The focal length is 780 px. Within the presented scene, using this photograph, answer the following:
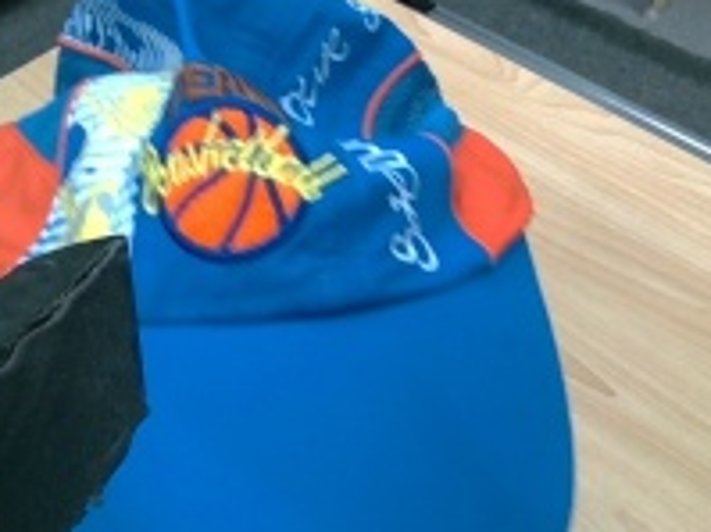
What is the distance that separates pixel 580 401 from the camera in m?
0.41

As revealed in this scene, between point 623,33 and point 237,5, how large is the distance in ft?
4.72

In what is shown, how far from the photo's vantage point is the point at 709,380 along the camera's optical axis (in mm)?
412

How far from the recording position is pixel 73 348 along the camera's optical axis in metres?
0.08

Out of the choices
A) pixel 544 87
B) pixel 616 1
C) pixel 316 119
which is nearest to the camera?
pixel 316 119

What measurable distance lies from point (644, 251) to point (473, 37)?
1132 mm

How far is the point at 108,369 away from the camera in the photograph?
0.09m

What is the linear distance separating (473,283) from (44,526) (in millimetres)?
135

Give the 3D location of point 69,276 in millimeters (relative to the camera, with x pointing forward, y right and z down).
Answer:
(83, -29, 1)

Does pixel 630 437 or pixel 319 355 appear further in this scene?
pixel 630 437

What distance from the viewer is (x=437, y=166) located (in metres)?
0.20

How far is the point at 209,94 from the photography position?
168mm

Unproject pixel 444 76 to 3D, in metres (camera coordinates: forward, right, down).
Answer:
(0.570, 0.068, -0.142)

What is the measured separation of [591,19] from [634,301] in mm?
1224

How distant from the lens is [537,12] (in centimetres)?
153.7

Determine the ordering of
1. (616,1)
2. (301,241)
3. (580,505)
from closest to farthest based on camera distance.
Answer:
(301,241) → (580,505) → (616,1)

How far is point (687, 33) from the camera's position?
4.791ft

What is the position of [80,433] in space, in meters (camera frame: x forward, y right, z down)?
(0.081, -0.027, 0.017)

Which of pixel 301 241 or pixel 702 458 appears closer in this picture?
pixel 301 241

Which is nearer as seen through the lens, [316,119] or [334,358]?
[334,358]

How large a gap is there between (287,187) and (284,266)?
0.056 feet

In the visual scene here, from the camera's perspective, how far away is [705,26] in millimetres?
1471
